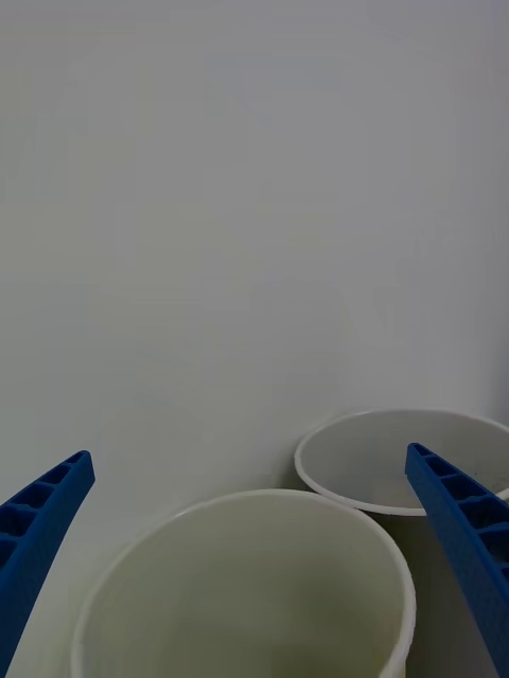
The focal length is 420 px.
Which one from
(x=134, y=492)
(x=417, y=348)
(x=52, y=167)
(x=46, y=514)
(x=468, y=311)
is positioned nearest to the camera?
(x=46, y=514)

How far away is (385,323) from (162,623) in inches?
15.69

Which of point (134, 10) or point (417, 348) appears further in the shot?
point (417, 348)

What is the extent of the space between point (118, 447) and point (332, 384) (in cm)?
25.1

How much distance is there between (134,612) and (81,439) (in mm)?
131

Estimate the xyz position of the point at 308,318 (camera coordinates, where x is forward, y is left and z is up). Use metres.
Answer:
(0.440, -0.058, 0.024)

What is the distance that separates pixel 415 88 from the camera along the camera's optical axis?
1.772 ft

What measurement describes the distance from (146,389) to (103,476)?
0.070m

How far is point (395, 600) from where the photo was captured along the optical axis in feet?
0.821

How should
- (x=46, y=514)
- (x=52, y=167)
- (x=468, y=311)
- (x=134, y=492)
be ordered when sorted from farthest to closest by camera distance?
(x=468, y=311), (x=134, y=492), (x=52, y=167), (x=46, y=514)

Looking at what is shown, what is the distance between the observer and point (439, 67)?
57.1 cm

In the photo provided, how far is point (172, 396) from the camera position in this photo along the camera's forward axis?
340 mm

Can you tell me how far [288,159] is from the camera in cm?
41.7

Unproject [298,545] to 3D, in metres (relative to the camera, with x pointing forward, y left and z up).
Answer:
(0.344, -0.038, -0.169)

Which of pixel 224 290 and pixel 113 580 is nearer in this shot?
pixel 113 580

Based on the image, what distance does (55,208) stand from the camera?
27.6 centimetres

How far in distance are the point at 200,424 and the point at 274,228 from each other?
0.199m

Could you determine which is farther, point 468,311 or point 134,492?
point 468,311

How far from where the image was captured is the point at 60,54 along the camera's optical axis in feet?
0.893

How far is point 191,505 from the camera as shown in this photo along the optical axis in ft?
1.167

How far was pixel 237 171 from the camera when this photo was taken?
1.225ft

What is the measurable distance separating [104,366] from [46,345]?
4.2 cm

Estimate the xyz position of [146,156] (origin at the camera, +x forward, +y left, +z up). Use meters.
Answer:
(0.316, 0.081, 0.141)
